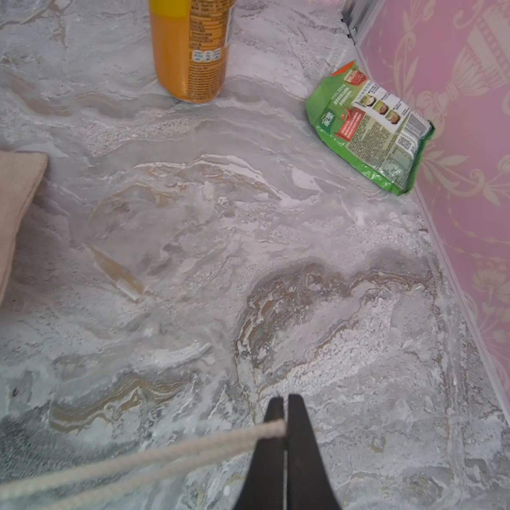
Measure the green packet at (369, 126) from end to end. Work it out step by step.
Actual size ≈ 14.5 cm
Opposite edges: (318, 86), (417, 165)
Size in pixels = √((417 - 318)² + (165 - 86)²) = 127 px
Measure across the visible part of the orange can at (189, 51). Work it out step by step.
Actual size ≈ 6.3 cm
Opposite edges: (153, 51), (228, 51)
Size in pixels = 228 - 153 = 75 px
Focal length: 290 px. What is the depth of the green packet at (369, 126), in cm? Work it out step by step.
Distance from the camera = focal length × actual size / size in pixels = 290 × 14.5 / 127 = 33.1 cm
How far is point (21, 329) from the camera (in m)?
0.187
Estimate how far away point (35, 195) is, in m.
0.214
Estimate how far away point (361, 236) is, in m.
0.301
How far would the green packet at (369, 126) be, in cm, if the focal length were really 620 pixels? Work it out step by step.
Distance from the camera = focal length × actual size / size in pixels = 620 × 14.5 / 127 = 70.8 cm
